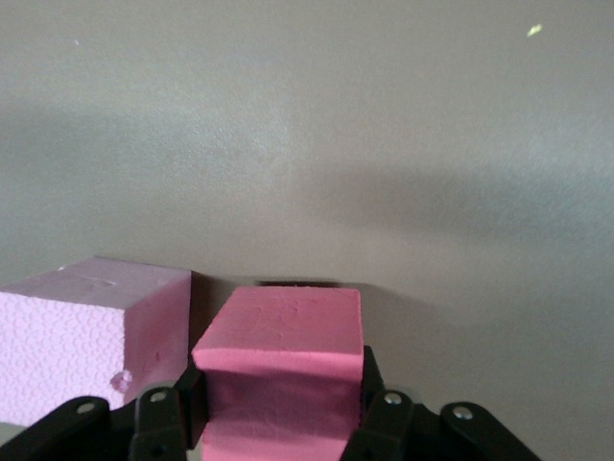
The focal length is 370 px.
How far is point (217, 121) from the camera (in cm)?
18.6
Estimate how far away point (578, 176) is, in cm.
17.3
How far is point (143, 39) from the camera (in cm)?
18.3
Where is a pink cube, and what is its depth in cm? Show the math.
Position in the image: (278, 355)
Edges: (205, 374), (361, 374)
Size in the image = 361 - 205 = 156 px
Actual size ~ 5.5 cm
Depth = focal length * actual size / size in the image = 370 * 5.5 / 156 = 13.0 cm
